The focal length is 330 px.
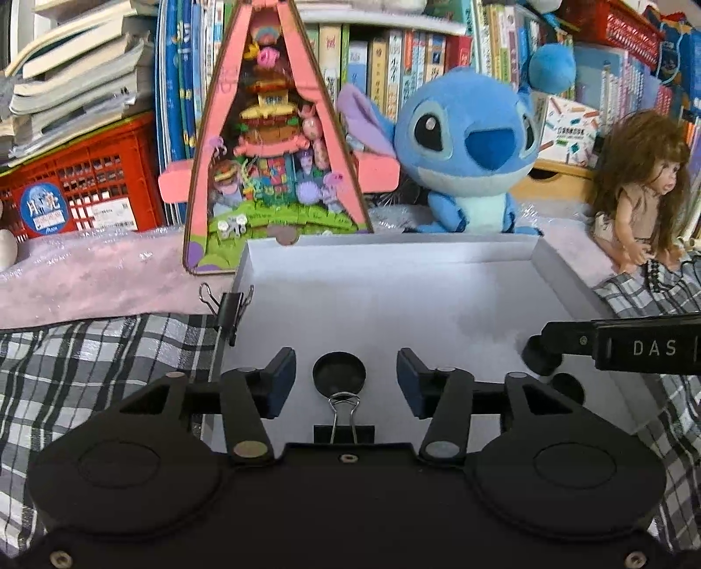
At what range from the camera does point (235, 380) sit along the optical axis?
0.293ft

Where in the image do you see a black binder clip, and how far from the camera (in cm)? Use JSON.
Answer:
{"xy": [344, 435], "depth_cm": 16.1}

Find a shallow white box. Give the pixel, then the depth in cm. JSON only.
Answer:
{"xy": [394, 307], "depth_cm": 25.4}

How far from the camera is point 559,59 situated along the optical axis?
0.968 ft

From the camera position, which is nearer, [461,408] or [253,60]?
[461,408]

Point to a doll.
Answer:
[635, 193]

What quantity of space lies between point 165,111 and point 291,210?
0.19 metres

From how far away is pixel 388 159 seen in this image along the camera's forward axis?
28.9 centimetres

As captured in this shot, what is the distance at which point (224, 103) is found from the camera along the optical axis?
0.660 ft

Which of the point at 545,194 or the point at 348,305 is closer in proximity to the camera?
the point at 348,305

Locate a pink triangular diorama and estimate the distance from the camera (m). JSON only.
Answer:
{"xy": [272, 145], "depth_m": 0.246}

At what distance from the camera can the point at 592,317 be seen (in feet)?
0.75

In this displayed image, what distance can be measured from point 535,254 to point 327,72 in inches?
11.99

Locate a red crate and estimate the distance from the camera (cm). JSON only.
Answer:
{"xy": [83, 180], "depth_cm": 28.0}

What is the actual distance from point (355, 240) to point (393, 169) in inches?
3.08

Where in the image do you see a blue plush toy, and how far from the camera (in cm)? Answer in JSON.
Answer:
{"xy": [469, 149], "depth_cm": 24.5}

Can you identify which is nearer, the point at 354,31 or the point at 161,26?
the point at 161,26

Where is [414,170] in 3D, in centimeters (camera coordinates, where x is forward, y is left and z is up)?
(28.8, -6.1, 9.8)

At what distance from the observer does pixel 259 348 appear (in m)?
0.21

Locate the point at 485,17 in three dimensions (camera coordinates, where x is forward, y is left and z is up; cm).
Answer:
(30.7, -18.4, 34.8)

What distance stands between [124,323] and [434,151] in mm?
296

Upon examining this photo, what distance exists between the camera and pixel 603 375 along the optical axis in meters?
0.20

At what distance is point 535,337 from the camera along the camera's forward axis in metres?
0.22
